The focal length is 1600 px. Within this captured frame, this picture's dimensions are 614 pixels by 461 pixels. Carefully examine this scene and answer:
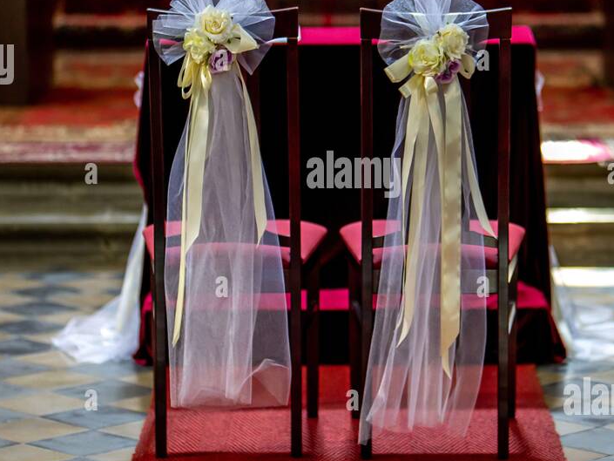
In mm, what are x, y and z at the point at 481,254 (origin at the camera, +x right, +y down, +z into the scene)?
(448, 61, 4095)

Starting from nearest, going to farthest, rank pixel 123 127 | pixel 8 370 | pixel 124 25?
1. pixel 8 370
2. pixel 123 127
3. pixel 124 25

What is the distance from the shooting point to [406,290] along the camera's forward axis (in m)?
3.99

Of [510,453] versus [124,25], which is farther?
[124,25]

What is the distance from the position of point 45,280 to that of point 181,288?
6.31ft

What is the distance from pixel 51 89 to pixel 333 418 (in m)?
4.23

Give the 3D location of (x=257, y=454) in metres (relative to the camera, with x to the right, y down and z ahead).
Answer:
(-0.13, 0.57, 4.06)

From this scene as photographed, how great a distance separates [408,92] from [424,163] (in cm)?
18

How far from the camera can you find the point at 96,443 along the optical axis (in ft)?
13.7

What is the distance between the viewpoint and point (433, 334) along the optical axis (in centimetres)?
403

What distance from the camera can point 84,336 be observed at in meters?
5.10

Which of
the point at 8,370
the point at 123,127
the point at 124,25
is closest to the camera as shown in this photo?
the point at 8,370

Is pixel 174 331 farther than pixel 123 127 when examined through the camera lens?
No

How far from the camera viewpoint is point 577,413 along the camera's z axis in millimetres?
4384

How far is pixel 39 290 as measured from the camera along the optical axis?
225 inches

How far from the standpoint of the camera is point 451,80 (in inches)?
156

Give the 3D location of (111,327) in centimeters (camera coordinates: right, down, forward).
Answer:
(-63, 31, 514)

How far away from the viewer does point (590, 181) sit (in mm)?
6254

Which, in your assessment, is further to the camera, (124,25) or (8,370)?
(124,25)

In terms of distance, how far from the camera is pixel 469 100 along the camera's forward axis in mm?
4357

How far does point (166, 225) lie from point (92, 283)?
168cm

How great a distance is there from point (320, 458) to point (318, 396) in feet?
1.42

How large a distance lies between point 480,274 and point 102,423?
3.63ft
